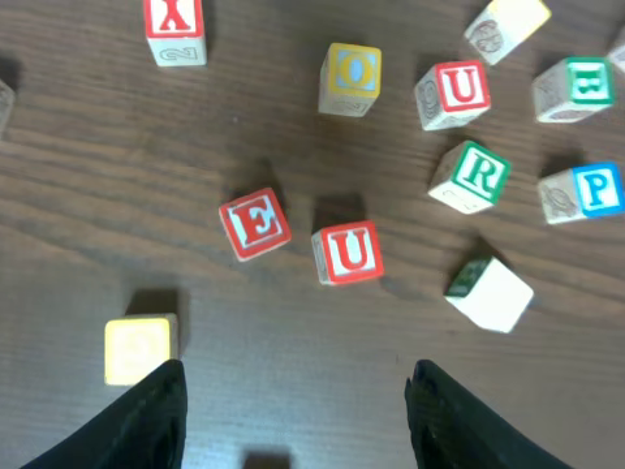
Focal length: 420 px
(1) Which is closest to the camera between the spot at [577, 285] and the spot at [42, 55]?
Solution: the spot at [42, 55]
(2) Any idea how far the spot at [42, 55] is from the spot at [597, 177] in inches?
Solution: about 13.1 in
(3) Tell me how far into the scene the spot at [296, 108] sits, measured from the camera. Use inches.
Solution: about 10.2 in
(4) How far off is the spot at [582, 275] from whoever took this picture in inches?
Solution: about 10.9 in
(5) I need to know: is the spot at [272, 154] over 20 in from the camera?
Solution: nope
